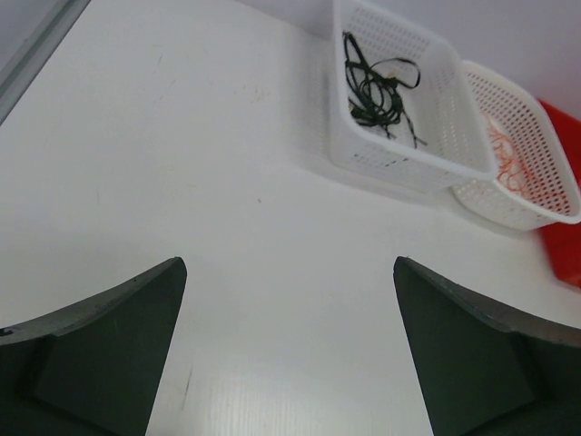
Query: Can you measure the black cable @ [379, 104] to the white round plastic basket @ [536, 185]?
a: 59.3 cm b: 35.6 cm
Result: b
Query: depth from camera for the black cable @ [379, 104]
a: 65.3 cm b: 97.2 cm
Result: a
